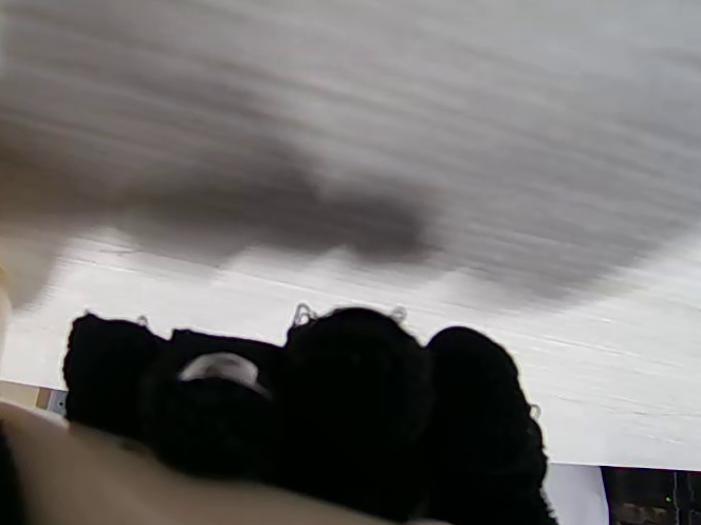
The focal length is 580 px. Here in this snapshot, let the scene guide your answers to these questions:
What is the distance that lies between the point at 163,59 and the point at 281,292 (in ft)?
0.255

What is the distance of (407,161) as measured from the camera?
0.254ft

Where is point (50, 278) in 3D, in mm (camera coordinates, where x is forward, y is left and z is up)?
(137, 76, -4)

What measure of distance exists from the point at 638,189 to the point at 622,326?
64 millimetres

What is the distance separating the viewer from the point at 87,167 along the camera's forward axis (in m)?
0.084

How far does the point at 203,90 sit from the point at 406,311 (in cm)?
8.6

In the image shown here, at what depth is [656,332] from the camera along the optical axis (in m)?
0.137

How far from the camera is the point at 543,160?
7.6cm

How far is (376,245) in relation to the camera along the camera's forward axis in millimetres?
104

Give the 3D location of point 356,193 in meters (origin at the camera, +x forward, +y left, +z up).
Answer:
(0.087, -0.001, 0.010)

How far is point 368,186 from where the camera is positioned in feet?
0.278

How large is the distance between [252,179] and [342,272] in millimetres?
39

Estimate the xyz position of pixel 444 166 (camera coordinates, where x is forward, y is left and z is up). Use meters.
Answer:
(0.079, -0.012, 0.012)

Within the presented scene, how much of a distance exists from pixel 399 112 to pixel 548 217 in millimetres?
33

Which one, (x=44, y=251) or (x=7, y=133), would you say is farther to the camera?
(x=44, y=251)

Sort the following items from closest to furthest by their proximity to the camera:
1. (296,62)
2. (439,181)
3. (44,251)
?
(296,62), (439,181), (44,251)

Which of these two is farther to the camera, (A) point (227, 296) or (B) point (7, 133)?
(A) point (227, 296)

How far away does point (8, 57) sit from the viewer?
0.062 meters

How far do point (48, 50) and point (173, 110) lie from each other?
0.015 meters

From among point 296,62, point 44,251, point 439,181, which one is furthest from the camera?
point 44,251

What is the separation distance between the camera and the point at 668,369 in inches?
6.58

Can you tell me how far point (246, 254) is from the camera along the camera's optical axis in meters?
0.112
